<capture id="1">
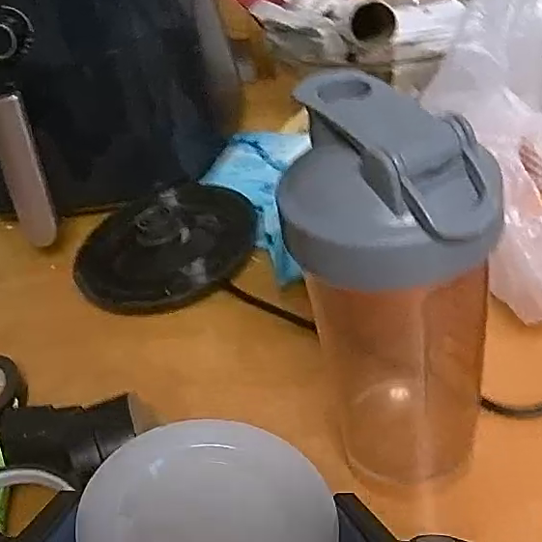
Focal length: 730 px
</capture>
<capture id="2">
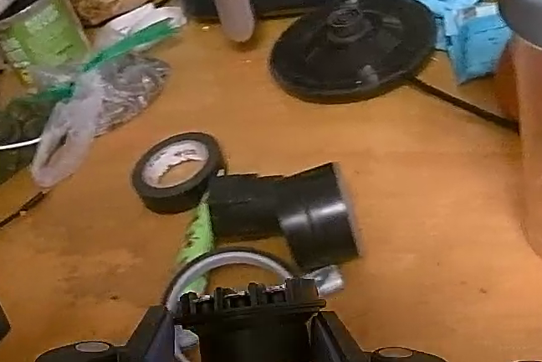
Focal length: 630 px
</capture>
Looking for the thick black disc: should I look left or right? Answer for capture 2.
right
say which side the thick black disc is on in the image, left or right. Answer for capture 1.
left
